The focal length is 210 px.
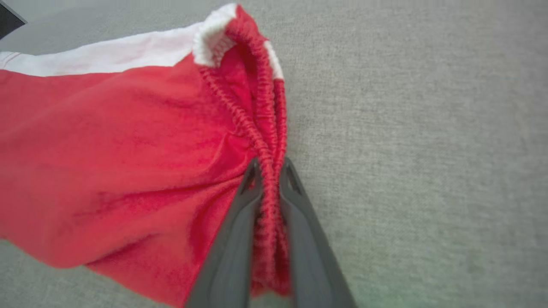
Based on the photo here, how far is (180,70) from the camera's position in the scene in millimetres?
127

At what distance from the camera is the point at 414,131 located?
101 millimetres

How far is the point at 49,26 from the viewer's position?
0.281 metres

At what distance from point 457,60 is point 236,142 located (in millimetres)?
133

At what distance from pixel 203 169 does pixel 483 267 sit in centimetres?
12.4

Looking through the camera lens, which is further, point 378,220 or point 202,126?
point 202,126

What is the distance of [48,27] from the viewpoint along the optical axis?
0.913 feet

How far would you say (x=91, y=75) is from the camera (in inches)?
6.25

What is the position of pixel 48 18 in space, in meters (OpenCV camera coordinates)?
(-0.348, -0.206, 0.306)

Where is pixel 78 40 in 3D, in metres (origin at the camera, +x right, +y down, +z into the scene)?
(-0.215, -0.122, 0.224)

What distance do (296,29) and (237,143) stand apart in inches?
4.00

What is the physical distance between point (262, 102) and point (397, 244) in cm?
8.8

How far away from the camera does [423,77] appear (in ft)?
0.374

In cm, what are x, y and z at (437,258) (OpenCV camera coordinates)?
(6.4, 4.2, 7.8)

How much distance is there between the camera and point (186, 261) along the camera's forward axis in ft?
0.303

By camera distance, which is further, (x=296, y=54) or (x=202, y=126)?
(x=296, y=54)

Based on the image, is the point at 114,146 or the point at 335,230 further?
the point at 114,146

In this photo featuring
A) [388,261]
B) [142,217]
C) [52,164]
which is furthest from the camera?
[52,164]

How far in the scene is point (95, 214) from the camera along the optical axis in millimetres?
112

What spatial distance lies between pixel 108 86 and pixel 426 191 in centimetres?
18.8

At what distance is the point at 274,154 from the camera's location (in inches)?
3.91

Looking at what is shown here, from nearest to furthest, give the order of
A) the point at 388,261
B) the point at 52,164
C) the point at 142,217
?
the point at 388,261 → the point at 142,217 → the point at 52,164

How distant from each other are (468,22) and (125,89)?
223 millimetres
